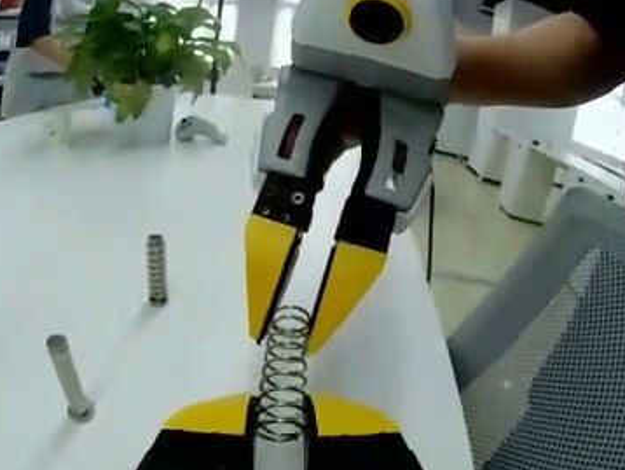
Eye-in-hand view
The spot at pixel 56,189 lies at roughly 0.432 meters from the camera.
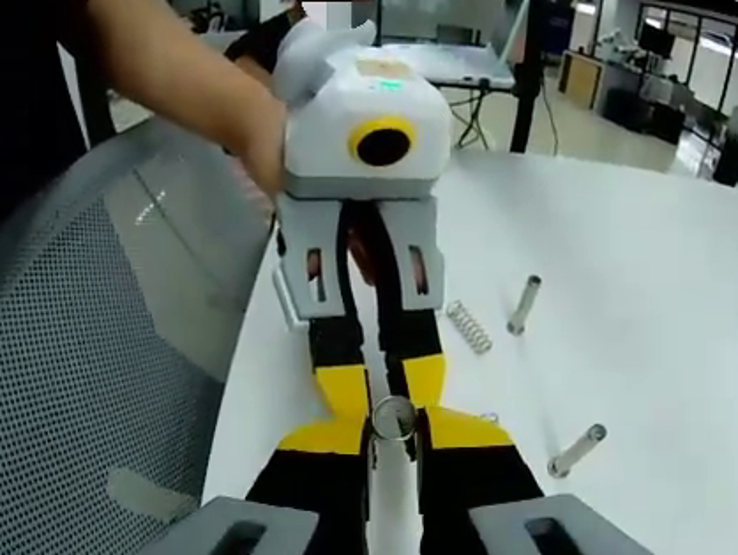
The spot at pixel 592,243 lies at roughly 0.420 meters from the camera.
